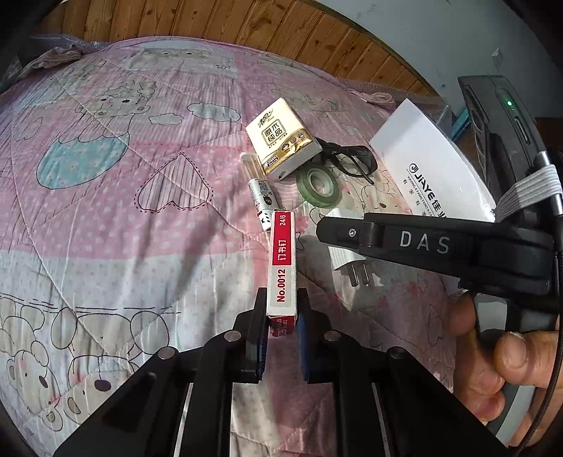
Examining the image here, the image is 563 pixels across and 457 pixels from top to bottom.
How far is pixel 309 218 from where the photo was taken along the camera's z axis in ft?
0.64

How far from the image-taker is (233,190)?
17.4 centimetres

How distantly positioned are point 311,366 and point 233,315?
0.238 ft

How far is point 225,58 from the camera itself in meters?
0.35

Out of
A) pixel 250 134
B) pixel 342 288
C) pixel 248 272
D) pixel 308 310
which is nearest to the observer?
pixel 308 310

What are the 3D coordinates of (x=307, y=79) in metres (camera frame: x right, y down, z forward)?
(0.066, -0.412, 0.449)

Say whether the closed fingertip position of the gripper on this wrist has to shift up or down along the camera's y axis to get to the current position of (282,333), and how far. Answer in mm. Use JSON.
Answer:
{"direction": "down", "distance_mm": 18}

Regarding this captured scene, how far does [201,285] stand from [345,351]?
0.10 meters

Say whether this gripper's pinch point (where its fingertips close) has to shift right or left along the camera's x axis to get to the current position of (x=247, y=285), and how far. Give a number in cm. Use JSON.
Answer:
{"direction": "left", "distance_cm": 2.3}

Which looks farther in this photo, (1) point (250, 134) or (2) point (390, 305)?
(1) point (250, 134)

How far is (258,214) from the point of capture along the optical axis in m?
0.17

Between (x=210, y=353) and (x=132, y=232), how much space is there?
0.10 meters

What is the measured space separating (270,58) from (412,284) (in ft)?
1.98

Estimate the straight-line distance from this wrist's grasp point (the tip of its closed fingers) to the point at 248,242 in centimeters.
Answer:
4.7

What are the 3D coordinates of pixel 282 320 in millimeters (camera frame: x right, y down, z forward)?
(0, 39, 99)

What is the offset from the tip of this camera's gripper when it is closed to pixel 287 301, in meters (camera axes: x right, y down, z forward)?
(0.003, -0.005, -0.032)

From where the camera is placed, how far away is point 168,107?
7.74 inches

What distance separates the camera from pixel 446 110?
62.4cm

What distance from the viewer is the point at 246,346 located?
7.5 centimetres

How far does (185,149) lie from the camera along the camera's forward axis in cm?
17.6

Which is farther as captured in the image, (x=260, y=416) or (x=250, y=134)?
(x=250, y=134)

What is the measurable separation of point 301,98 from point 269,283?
37.7 cm

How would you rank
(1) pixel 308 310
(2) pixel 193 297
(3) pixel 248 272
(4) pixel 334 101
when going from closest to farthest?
(1) pixel 308 310, (2) pixel 193 297, (3) pixel 248 272, (4) pixel 334 101

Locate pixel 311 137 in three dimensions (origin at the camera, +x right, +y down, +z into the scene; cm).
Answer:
(2.6, -8.7, 17.0)

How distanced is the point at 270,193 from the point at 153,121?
0.16 meters

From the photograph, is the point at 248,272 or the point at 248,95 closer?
the point at 248,272

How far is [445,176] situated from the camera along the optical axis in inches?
9.14
